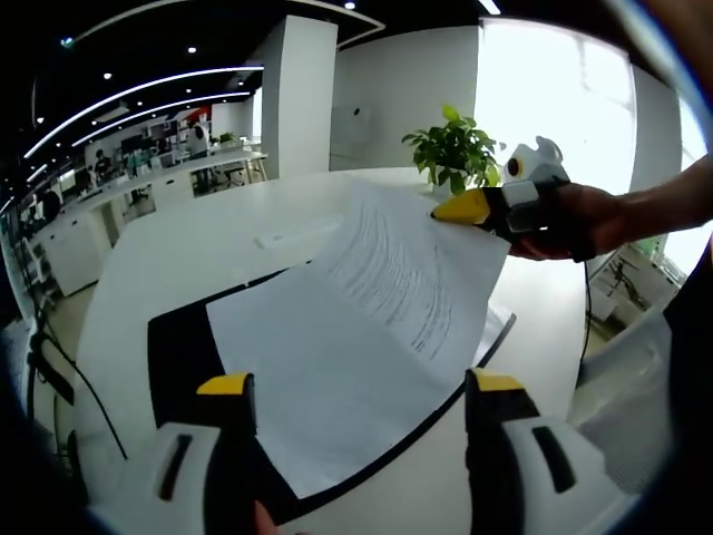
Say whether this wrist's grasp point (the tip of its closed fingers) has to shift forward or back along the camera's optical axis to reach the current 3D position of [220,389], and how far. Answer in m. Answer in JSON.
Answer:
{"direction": "back", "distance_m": 0.038}

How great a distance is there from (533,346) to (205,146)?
15.923 ft

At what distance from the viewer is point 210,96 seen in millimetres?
4184

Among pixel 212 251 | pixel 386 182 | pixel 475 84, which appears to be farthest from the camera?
pixel 475 84

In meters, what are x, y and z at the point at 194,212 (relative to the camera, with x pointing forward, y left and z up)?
(0.624, 0.549, 0.183)

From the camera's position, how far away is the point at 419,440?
17.2 cm

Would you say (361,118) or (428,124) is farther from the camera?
(361,118)

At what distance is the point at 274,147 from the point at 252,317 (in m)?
2.747

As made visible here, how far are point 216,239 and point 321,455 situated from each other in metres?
0.493

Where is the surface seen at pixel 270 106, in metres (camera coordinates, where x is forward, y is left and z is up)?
(2.208, 1.087, 1.951)

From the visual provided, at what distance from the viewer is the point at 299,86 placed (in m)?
2.076

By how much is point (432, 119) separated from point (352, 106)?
50.36 inches

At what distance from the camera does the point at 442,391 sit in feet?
0.683

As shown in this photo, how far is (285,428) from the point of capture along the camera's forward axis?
172 millimetres

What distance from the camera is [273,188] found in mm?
827

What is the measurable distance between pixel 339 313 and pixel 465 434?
21.1 centimetres

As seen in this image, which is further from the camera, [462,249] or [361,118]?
[361,118]

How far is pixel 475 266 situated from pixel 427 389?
0.132 metres

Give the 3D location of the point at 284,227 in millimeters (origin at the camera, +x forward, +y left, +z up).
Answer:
(531, 178, 93)

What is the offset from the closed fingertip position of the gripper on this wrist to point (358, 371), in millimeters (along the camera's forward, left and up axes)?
(116, 5, -51)

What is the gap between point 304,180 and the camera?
957 millimetres

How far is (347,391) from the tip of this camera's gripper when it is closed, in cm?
11.7

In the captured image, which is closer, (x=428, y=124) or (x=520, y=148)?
(x=520, y=148)

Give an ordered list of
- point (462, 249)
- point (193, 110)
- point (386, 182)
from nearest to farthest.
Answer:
point (462, 249) < point (386, 182) < point (193, 110)

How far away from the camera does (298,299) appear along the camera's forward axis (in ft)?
1.053

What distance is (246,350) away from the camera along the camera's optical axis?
0.798 feet

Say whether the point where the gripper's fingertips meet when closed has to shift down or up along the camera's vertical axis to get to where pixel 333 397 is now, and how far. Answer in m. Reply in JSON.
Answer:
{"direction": "down", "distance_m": 0.069}
